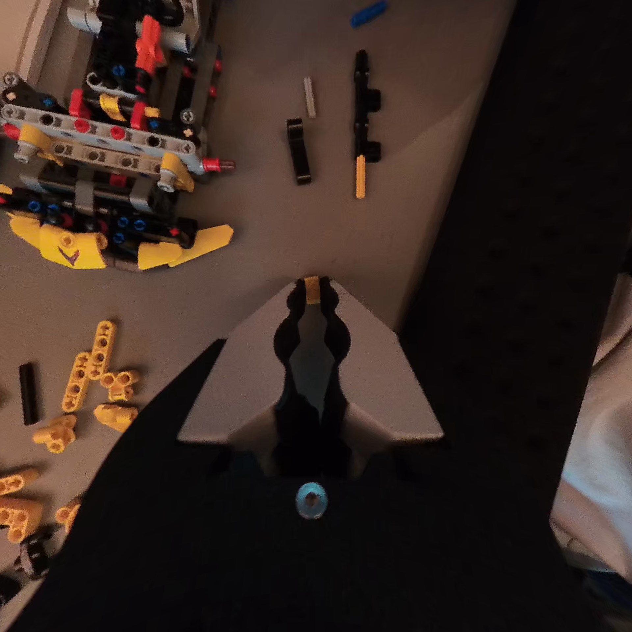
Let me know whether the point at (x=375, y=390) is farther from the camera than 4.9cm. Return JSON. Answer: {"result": true}
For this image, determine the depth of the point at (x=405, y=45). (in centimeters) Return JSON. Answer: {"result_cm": 16.4}
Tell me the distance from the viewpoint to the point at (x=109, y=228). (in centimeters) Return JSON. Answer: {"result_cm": 12.4}
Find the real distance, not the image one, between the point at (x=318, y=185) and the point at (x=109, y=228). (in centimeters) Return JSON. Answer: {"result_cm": 11.0}
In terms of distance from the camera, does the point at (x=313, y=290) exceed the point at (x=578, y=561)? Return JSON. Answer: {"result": false}
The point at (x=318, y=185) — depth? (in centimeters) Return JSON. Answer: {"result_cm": 15.6}
